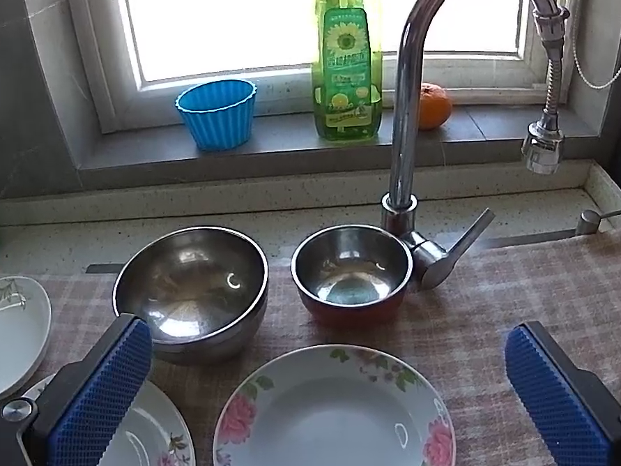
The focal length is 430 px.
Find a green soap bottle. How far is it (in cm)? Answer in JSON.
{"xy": [349, 42], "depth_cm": 48.9}
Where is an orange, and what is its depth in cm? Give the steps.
Location: (434, 108)
Opposite edges: (435, 84), (435, 128)
Apparent span = 128 - 84 = 44 px
Actual span: about 6.0 cm
Depth = focal length * actual span / apparent span = 430 * 6.0 / 44 = 58.6 cm
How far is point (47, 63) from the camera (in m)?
0.474
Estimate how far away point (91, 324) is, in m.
0.403
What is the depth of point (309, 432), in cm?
31.3
